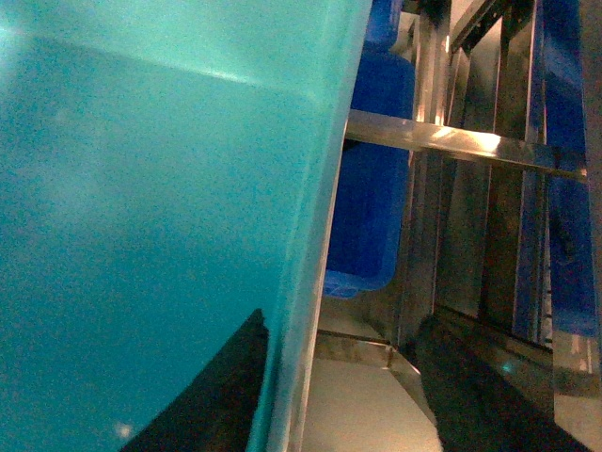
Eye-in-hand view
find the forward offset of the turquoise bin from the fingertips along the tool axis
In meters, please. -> Close to 0.104 m.
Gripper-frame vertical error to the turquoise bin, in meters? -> Looks like 0.023 m up.
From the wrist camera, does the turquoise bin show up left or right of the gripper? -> left
